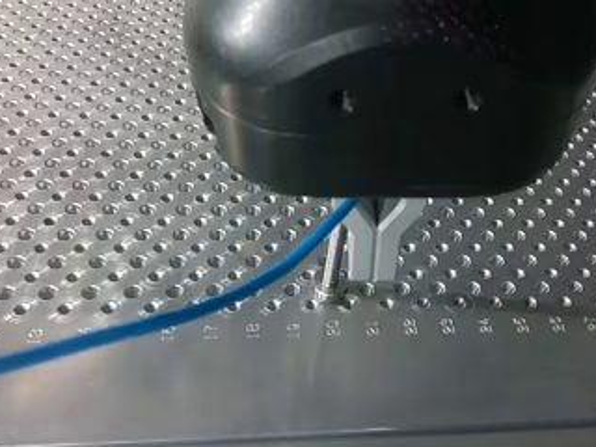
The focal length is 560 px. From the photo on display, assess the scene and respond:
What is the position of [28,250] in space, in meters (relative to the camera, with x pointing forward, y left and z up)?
(0.305, 0.140, -0.014)

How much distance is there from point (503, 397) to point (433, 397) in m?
0.034

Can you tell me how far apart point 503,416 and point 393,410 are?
2.01 inches

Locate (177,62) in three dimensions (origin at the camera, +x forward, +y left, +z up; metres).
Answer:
(0.447, 0.092, 0.124)

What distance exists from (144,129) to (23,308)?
150mm

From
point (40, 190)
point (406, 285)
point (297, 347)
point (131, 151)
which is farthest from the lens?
point (131, 151)

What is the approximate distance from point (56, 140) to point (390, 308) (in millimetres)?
237

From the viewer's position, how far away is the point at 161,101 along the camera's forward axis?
0.409m

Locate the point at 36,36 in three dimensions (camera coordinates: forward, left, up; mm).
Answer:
(459, 203, 145)

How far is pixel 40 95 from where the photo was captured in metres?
0.403

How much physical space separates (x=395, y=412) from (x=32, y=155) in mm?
265

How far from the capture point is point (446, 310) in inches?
11.57

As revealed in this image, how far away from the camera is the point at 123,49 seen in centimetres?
45.8

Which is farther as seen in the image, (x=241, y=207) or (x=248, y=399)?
(x=241, y=207)

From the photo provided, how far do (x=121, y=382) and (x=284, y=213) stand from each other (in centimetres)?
13.6

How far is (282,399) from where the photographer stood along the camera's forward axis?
0.253 metres

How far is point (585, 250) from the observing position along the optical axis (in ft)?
1.091

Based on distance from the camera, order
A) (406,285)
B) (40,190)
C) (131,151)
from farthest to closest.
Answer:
1. (131,151)
2. (40,190)
3. (406,285)

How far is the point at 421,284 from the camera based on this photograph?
30.5 centimetres

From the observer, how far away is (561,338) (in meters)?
0.286

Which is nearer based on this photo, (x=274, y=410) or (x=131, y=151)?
(x=274, y=410)

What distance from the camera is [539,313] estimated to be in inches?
11.67

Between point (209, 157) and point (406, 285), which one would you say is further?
point (209, 157)
